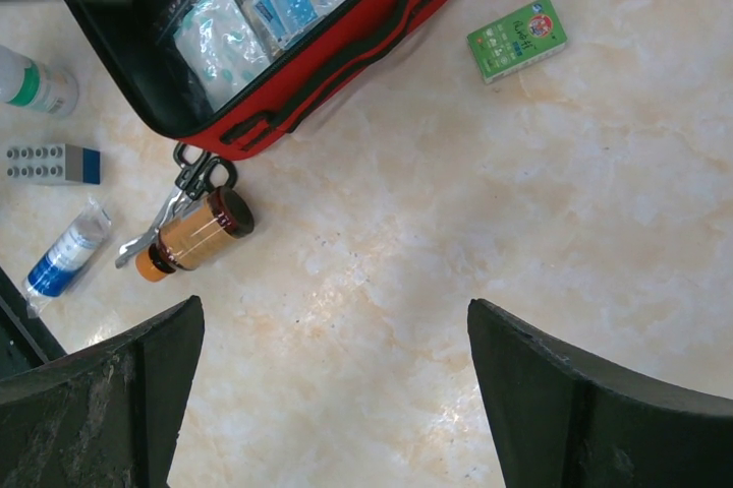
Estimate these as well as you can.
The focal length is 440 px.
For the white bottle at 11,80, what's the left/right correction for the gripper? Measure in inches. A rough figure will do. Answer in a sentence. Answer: The lateral offset of the white bottle at 11,80 from the gripper fingertips is 11in left.
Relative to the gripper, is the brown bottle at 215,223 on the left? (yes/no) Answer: yes
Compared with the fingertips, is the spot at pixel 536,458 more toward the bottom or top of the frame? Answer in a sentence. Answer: The spot at pixel 536,458 is closer to the bottom edge than the fingertips.
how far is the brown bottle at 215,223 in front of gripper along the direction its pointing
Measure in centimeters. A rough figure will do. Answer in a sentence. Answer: The fingertips would come level with the brown bottle at 215,223 after a forward move of 15cm.
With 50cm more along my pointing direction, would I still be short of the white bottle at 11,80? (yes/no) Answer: no
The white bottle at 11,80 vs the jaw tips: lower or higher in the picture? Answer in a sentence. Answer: The white bottle at 11,80 is higher in the picture.
